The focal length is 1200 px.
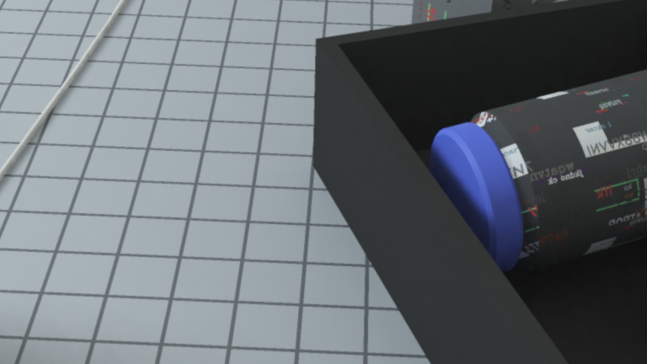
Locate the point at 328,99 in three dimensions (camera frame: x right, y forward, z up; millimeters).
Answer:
(2, 578, 40)

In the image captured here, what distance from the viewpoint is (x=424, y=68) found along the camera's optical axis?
0.602 metres

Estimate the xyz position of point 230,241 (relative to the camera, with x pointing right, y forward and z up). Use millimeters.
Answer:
(-44, 572, -28)

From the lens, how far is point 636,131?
1.642ft

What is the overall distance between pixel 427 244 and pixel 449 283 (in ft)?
0.073

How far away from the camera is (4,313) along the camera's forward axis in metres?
0.528

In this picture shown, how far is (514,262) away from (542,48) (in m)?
0.159

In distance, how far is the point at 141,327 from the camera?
20.57 inches

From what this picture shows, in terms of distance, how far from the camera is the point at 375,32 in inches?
23.08

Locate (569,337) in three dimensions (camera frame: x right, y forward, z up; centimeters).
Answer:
(10.6, 52.0, -6.7)

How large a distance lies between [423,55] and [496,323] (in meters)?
0.199

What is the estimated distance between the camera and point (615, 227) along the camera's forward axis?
1.660ft

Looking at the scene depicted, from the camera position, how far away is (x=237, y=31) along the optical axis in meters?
0.737

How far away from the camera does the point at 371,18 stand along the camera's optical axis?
75.5 cm

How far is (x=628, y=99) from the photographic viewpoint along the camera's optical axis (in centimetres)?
51.0

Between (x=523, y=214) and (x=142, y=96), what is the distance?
0.265 meters
